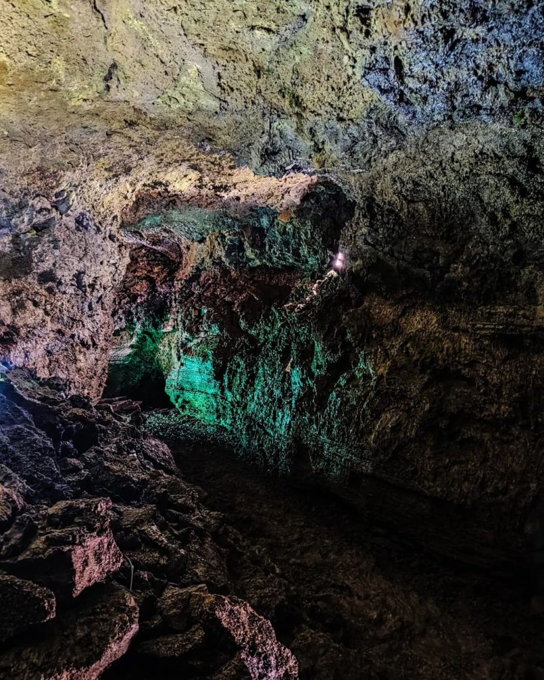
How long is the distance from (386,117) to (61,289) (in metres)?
2.85

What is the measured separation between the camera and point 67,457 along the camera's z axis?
3137 millimetres

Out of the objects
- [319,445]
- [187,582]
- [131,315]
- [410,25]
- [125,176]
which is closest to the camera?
[410,25]

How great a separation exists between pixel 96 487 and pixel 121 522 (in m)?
0.40

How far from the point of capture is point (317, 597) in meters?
2.80

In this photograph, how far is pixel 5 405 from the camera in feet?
10.1

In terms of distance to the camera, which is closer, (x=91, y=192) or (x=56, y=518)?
(x=56, y=518)

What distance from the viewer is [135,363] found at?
596 cm

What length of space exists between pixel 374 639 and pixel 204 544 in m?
1.21

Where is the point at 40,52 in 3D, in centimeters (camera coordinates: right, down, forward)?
(-99, -123, 180)

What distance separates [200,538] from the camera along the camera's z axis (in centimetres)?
297

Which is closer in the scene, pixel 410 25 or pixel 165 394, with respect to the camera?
pixel 410 25

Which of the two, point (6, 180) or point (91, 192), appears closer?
point (6, 180)

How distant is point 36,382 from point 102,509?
1632mm

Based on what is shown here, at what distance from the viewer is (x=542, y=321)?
2.71m

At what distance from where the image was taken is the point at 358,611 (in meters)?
2.71

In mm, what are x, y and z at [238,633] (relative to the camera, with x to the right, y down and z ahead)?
(-171, 1482, 2119)

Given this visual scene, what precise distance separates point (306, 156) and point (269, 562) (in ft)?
9.19

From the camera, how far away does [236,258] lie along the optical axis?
15.6 feet

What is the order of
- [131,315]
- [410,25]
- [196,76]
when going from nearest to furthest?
[410,25] → [196,76] → [131,315]

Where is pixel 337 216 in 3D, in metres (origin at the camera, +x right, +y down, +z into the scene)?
(0.60, -1.13, 3.82)

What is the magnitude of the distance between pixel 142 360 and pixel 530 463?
4812 millimetres

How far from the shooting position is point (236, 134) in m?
2.53
